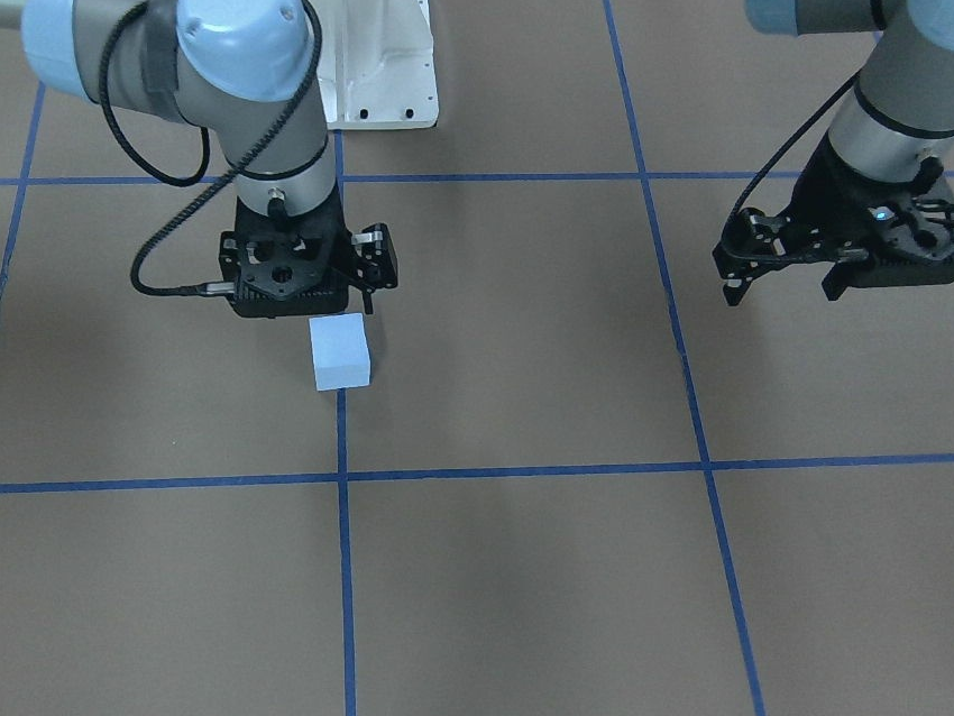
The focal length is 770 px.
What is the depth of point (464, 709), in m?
0.745
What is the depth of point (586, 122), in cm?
105.8
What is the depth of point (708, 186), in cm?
101.8
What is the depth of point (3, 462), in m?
0.821
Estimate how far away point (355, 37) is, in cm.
97.2
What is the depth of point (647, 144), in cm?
105.1
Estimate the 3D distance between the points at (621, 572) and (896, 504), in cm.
32.3
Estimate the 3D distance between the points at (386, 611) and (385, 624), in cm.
1.3
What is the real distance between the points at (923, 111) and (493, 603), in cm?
54.8
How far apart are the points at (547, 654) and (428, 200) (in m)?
0.564
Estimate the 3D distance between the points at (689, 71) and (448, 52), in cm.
34.9
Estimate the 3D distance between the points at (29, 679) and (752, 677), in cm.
70.2
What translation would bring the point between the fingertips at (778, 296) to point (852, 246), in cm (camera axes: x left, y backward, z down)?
-1.6, 8.6, -3.0
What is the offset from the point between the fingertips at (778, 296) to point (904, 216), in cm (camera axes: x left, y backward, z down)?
-0.1, 17.1, -3.6
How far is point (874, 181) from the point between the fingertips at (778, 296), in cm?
17.4
